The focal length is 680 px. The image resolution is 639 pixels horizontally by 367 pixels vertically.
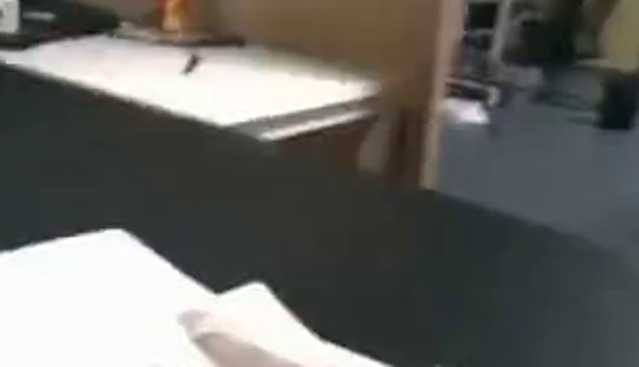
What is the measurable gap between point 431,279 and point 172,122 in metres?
0.430

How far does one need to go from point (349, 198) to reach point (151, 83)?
1.726 feet

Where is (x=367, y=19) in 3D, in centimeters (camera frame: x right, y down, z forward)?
(10.6, -36.8, 155.4)

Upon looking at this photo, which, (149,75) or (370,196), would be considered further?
(149,75)

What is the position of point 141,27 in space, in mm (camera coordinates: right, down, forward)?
(-416, -359, 1557)

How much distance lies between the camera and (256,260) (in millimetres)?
468

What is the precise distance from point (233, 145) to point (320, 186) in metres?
0.139

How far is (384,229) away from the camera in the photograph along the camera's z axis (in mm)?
550

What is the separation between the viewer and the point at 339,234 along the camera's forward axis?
1.740 ft

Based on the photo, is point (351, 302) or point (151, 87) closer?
point (351, 302)

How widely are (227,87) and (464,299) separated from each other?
2.291ft

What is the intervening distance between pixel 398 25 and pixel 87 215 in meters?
1.149

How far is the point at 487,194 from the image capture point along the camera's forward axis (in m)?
3.378

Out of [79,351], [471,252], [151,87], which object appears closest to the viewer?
[79,351]

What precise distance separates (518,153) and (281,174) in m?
3.704

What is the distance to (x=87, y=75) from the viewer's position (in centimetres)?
101.8

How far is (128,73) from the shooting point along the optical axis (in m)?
1.073

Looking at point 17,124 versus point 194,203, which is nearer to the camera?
point 194,203

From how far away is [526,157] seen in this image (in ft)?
13.353

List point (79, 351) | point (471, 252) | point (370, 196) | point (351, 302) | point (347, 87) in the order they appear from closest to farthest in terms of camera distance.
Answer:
point (79, 351), point (351, 302), point (471, 252), point (370, 196), point (347, 87)

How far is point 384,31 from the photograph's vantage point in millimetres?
1549

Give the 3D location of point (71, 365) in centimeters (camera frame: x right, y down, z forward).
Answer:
(-11.0, 8.1, 28.7)

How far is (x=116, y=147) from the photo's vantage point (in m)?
0.672
